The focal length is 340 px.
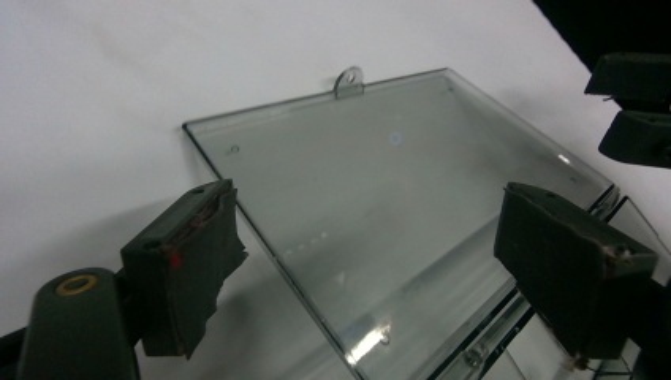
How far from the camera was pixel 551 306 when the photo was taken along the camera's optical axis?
75mm

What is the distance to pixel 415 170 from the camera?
0.186 m

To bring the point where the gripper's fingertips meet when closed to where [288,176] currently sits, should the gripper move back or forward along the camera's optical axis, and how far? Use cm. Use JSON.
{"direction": "forward", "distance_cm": 3.7}

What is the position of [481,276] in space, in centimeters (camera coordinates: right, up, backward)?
(7.3, -4.3, -17.2)

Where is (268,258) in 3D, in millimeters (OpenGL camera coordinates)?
(-26, -26, -131)

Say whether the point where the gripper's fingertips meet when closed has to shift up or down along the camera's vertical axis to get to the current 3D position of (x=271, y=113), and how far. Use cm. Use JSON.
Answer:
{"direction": "up", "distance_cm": 4.4}

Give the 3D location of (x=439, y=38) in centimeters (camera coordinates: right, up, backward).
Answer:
(7.9, 11.6, -26.1)

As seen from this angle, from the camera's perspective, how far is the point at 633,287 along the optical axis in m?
0.062

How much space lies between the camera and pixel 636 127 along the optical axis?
0.151 meters

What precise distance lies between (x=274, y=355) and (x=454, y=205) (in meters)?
0.121

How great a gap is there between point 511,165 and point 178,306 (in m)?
0.222

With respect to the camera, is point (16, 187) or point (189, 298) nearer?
point (189, 298)

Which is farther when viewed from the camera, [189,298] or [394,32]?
[394,32]

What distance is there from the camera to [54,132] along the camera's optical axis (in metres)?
0.119

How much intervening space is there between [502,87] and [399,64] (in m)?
0.100

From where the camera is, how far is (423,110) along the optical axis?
212mm

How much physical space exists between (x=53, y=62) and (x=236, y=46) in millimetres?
75

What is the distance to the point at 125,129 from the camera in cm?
13.0

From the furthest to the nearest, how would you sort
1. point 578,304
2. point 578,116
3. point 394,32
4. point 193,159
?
point 578,116, point 394,32, point 193,159, point 578,304

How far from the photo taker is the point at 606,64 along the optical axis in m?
0.193

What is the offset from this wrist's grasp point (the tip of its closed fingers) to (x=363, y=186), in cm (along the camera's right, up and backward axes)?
(0.4, 1.0, -5.2)

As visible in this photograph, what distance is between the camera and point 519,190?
0.288 feet

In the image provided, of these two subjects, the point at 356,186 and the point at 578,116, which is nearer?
the point at 356,186

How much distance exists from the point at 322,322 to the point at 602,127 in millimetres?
335

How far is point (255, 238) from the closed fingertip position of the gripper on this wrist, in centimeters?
4.6

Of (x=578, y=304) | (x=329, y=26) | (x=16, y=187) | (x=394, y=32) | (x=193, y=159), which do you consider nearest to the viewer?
(x=578, y=304)

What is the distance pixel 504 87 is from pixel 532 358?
198 mm
